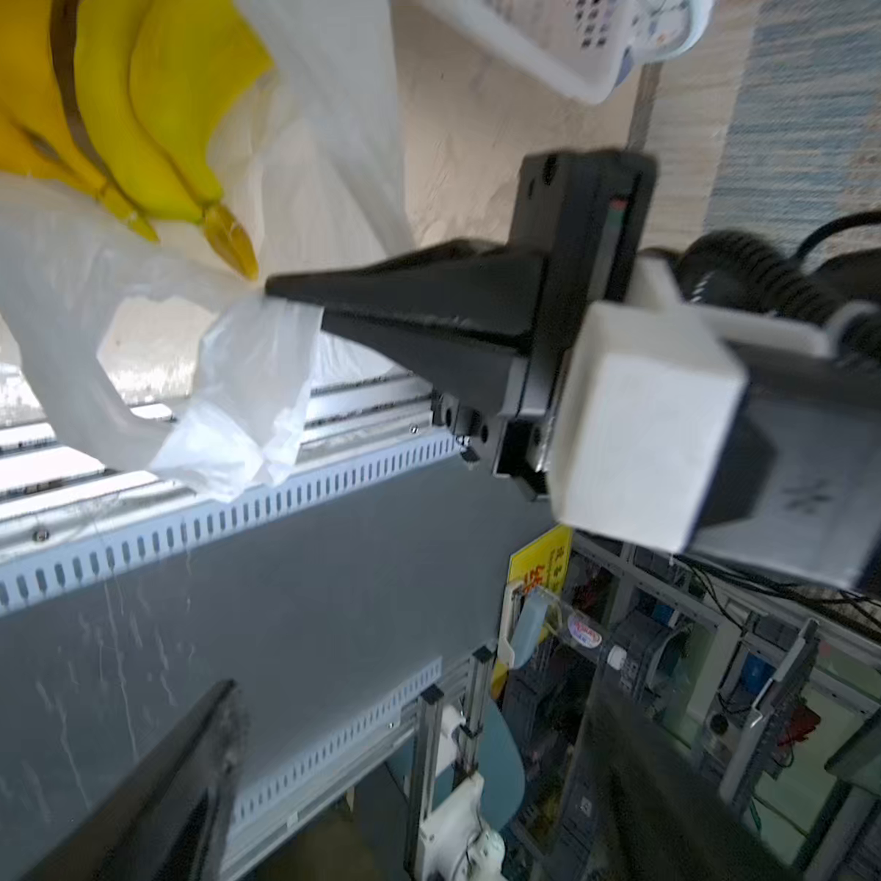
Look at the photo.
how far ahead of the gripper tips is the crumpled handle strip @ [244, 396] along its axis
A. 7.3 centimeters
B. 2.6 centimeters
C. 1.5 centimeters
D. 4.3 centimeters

A. 7.3 centimeters

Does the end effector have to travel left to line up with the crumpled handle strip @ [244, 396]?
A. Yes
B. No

A. Yes

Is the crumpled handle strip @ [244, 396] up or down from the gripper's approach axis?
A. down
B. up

B. up

